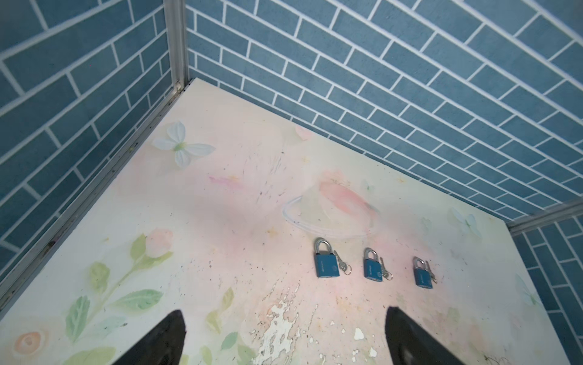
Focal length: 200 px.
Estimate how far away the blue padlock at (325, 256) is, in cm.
38.9
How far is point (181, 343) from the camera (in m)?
0.088
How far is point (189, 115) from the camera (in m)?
0.478
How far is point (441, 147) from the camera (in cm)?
57.6
